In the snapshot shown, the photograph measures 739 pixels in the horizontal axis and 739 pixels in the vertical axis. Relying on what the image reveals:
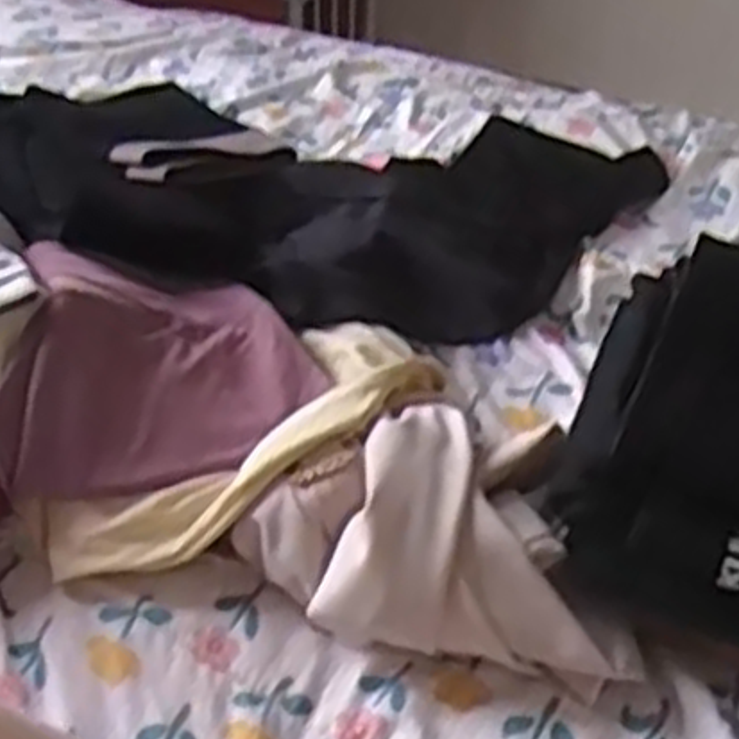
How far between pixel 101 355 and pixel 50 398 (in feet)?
0.151

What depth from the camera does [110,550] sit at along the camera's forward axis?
730 mm

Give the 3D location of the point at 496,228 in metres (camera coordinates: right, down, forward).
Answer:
(0.106, -0.120, 1.013)

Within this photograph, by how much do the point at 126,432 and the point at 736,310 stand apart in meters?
0.374

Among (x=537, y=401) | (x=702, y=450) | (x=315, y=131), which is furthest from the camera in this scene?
(x=315, y=131)

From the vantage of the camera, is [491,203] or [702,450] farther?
[491,203]

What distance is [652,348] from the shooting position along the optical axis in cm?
67.0

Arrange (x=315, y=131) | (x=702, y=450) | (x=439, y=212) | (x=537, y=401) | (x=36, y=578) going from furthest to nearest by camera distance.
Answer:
(x=315, y=131)
(x=439, y=212)
(x=537, y=401)
(x=36, y=578)
(x=702, y=450)

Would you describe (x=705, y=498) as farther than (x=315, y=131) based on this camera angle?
No

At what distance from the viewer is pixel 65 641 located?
0.708 m

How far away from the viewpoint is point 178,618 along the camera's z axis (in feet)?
2.359

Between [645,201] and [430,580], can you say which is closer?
[430,580]

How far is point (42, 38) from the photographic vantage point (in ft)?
4.494

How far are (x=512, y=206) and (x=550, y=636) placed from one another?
472 mm

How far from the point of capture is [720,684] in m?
0.705

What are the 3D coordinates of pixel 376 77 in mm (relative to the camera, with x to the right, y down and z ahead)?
(8, -315, 1281)

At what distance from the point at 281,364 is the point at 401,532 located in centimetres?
20.1

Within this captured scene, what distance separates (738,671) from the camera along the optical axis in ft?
2.340

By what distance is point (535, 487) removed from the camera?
0.728m

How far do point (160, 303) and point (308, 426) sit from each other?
0.180m

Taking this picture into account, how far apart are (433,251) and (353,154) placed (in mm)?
246

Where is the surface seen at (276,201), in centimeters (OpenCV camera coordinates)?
(-8.0, -14.4, 102.0)

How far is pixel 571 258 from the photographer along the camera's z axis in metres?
1.011
